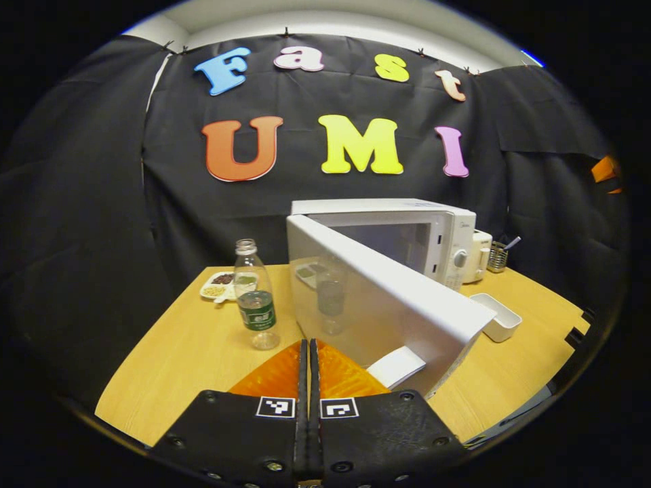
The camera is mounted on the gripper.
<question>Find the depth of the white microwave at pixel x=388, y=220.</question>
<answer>38.5 cm</answer>
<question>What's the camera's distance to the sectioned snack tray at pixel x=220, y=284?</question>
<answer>54.6 cm</answer>
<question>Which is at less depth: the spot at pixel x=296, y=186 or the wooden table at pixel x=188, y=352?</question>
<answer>The wooden table at pixel x=188, y=352</answer>
